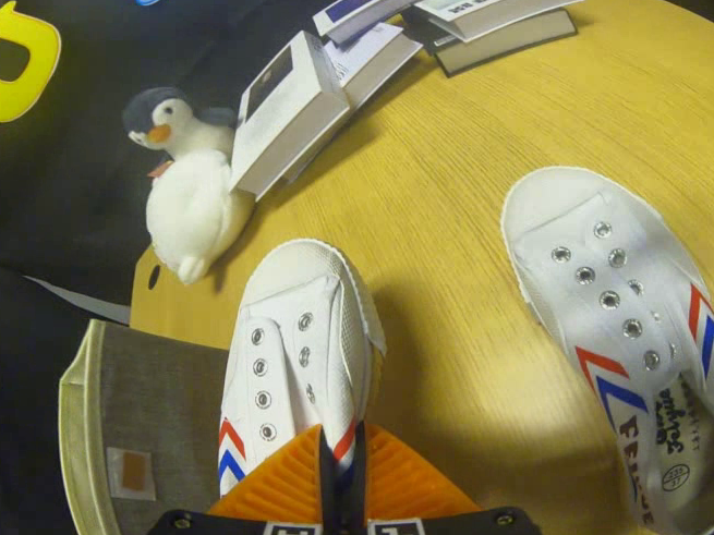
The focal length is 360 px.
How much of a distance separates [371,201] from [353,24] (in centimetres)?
27.1

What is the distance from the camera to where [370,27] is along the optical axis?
340mm

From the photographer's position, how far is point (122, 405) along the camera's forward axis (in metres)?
0.176

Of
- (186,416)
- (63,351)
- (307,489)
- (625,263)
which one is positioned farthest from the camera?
(63,351)

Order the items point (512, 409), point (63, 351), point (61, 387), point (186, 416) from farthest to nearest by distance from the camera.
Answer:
1. point (63, 351)
2. point (61, 387)
3. point (186, 416)
4. point (512, 409)

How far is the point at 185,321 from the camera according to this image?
497 mm

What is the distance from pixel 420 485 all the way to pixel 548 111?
28.9 centimetres

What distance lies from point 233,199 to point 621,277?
0.381m

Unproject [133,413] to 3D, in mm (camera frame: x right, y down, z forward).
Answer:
(-144, 106, 179)

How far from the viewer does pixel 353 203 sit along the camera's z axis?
330mm

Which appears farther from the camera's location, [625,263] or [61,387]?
[61,387]

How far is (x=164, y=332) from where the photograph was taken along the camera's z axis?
1.812 feet

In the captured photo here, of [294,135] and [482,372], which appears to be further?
[294,135]

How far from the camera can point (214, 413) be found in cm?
23.4

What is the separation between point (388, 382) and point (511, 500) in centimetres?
13.4

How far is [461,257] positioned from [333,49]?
374 millimetres

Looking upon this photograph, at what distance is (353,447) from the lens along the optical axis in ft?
0.379

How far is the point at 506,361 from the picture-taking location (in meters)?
0.201

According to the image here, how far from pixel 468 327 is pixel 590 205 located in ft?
0.391

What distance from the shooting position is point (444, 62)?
29.6 centimetres

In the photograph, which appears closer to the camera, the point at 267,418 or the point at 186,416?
the point at 267,418

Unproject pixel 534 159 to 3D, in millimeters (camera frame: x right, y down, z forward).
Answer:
(129, -91, 227)

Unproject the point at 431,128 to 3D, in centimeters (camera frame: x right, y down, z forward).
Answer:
(6.8, -14.6, 30.0)
